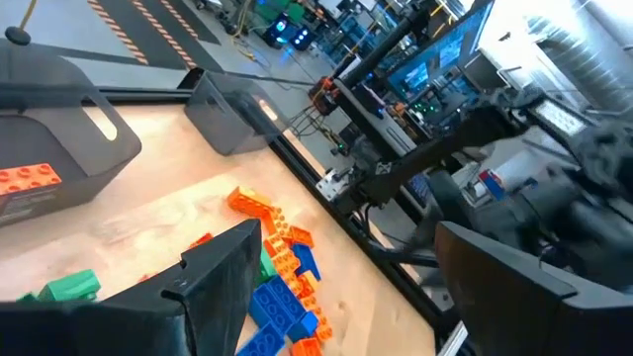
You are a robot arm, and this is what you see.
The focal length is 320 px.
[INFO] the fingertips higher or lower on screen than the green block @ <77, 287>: Higher.
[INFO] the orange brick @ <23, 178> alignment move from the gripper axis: 27.8 centimeters to the left / 4.0 centimeters down.
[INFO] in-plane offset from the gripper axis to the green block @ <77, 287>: 20.6 centimeters to the left / 11.3 centimeters down.
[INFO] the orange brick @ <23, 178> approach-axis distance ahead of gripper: 17.2 centimeters.
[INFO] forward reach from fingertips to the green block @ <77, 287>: 11.4 centimeters.
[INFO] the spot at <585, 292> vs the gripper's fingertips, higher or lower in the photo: Lower.
